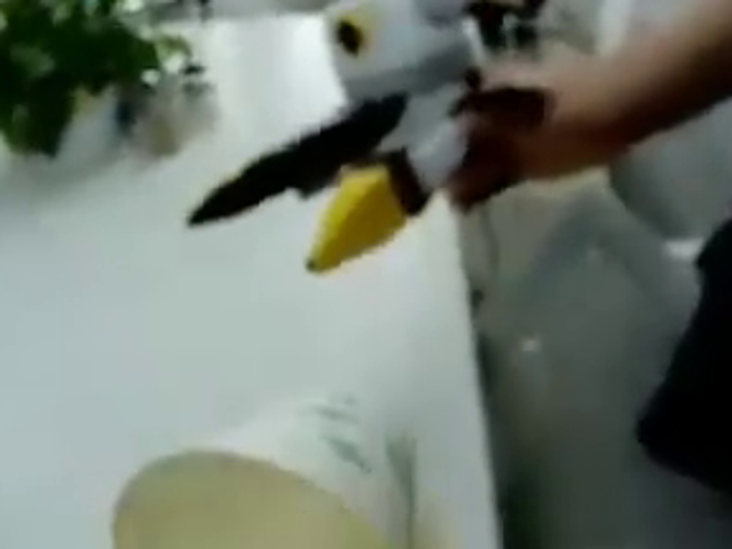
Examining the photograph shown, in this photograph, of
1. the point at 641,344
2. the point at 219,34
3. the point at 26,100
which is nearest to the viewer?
the point at 641,344

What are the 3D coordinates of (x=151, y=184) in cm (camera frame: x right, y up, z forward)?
(-30.1, 13.0, 71.3)

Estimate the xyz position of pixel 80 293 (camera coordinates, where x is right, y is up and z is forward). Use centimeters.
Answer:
(-30.4, -1.4, 51.8)

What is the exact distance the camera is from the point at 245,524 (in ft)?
0.322

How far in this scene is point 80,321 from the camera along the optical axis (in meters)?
0.482

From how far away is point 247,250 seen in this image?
574 millimetres

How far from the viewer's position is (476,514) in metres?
0.324

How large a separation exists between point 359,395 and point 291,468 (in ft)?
1.048

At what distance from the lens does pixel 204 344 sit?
0.456 metres

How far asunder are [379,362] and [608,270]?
19.5cm

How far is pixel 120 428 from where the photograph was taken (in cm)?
38.1

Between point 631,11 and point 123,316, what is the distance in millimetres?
5005

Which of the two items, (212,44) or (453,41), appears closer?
(453,41)

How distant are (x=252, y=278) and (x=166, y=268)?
10.2 cm

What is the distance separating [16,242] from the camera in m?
0.607

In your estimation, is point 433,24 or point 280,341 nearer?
point 433,24

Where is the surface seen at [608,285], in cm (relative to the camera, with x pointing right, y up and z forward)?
(16.9, -0.6, 35.3)

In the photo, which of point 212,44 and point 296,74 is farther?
point 212,44

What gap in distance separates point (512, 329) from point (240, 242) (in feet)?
1.018

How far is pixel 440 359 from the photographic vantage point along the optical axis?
0.440 metres

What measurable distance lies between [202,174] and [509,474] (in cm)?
57.2

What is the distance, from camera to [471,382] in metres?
0.418

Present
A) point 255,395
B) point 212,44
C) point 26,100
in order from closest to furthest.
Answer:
point 255,395, point 26,100, point 212,44
